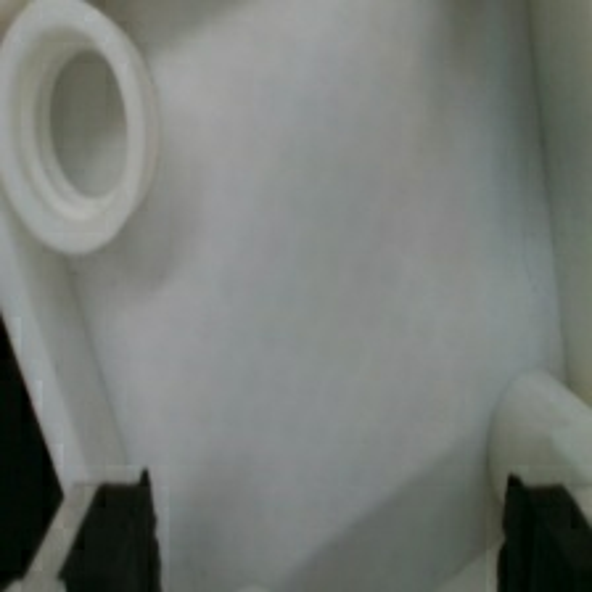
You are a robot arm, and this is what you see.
The distance between the lens and the spot at 112,434 is 130 mm.
Out of the spot at 392,48 and the spot at 495,492, the one further from the camera is the spot at 495,492.
Seen from the camera, the spot at 442,548 lies at a depth of 162 mm.
Measured from the camera, the spot at 508,432 is 149 mm away.
Comparing the spot at 400,228 with the spot at 17,310, the nearer to the camera is the spot at 17,310.
The distance separating the spot at 392,48 and the spot at 112,434 is roughly 111 mm.
